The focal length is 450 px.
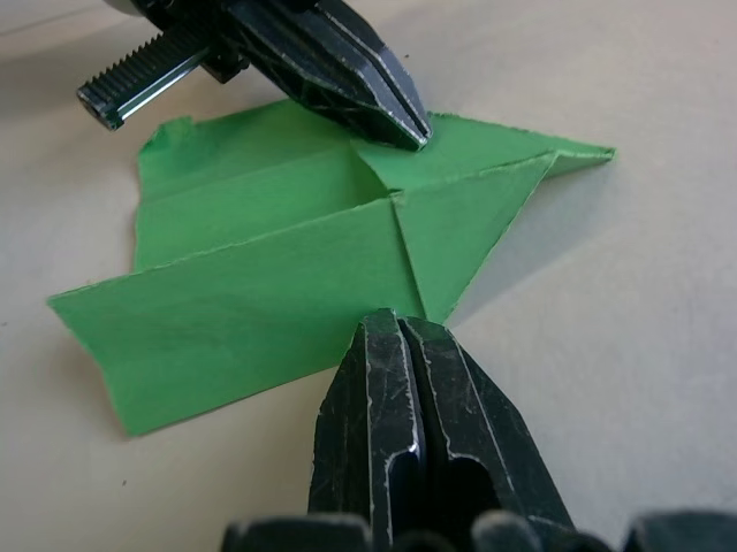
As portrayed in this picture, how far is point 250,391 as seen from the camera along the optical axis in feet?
0.355

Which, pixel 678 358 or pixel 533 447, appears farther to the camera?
pixel 678 358

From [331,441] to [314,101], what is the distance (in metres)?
0.107

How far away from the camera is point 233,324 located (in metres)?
0.103

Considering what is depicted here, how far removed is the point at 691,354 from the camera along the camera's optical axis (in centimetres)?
9.1

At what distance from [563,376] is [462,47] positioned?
0.128m

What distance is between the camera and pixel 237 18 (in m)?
0.129

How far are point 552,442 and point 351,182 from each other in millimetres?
86

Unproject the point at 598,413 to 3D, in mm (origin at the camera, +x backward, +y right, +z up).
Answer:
(-88, 45, -28)

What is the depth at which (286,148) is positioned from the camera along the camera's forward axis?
0.151m

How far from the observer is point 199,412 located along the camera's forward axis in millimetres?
107

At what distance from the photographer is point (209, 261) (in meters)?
0.099

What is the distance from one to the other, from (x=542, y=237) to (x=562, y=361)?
1.27 inches

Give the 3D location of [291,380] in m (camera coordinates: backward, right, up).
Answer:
(-0.110, -0.019, -0.026)

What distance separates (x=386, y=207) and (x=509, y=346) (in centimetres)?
4.2

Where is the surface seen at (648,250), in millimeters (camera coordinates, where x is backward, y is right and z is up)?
(-107, 67, 5)

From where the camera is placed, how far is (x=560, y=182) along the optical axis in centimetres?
11.9

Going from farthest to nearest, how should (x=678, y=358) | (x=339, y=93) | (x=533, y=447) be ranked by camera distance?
1. (x=339, y=93)
2. (x=678, y=358)
3. (x=533, y=447)

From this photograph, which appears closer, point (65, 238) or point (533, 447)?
point (533, 447)

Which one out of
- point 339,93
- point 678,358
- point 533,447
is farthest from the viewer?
point 339,93

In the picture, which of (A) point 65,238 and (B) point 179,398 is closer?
(B) point 179,398

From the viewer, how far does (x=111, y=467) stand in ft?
0.339
